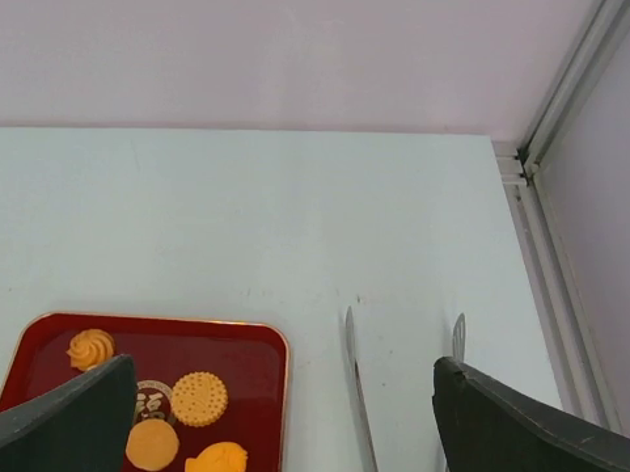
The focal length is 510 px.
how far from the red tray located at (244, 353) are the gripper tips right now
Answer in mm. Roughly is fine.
approx 312 mm
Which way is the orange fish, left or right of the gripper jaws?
left
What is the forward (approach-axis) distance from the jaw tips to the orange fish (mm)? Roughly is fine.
73 mm.
